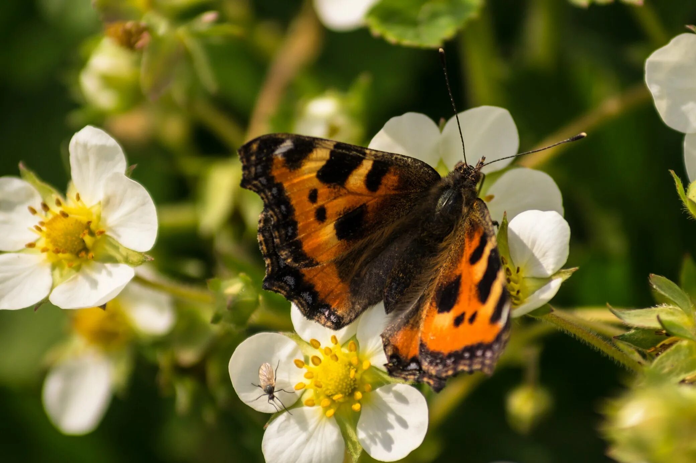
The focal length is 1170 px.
### What's the physical length of the white strawberry flower at (477, 145)?
0.025 m

### need width of the small tortoiseshell butterfly at (383, 249)
0.043 m

### Distance between the small fly at (270, 384) and the small tortoiseshell butterfly at (383, 249) please
0.025 m

### Could you estimate how far the small fly is from the camera?
0.147 m

